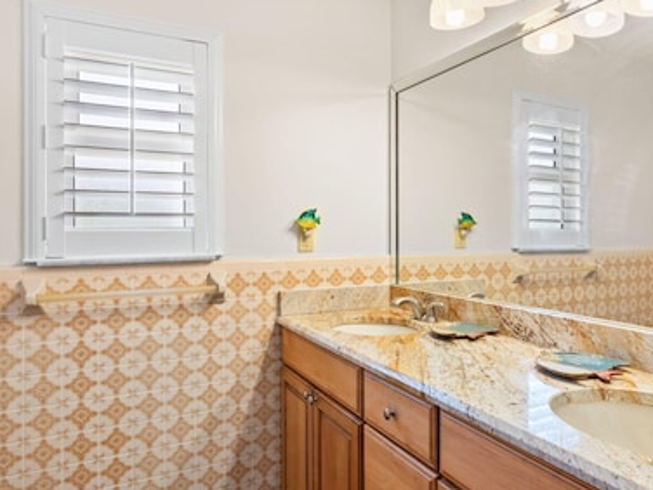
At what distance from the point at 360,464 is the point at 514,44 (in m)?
1.50

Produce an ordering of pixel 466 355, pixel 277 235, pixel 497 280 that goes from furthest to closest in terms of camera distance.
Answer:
pixel 277 235 → pixel 497 280 → pixel 466 355

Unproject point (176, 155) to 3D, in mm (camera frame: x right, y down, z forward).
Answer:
(-560, -345, 2095)

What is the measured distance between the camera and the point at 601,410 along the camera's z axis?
44.2 inches

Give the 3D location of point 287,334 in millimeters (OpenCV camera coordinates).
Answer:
(-148, 369, 2202)

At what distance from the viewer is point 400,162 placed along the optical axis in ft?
7.99

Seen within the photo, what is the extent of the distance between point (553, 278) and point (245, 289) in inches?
48.2

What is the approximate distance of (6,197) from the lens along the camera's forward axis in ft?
6.28

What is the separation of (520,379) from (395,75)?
1681 millimetres

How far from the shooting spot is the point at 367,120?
2444 mm

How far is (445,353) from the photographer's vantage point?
5.10 ft

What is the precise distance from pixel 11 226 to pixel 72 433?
754mm

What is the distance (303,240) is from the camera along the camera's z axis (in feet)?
7.59

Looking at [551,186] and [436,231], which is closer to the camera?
[551,186]

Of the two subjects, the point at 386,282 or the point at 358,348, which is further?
the point at 386,282

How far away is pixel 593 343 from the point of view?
144 cm

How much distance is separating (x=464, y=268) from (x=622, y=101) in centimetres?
91

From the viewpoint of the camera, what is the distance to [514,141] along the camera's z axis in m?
1.84

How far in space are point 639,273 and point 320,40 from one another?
5.49 ft

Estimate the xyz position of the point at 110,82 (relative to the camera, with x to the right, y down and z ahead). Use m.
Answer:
(-0.76, -0.59, 2.01)

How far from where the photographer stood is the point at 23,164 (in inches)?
75.9

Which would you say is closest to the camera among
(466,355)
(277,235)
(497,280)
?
(466,355)

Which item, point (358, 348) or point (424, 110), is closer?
point (358, 348)
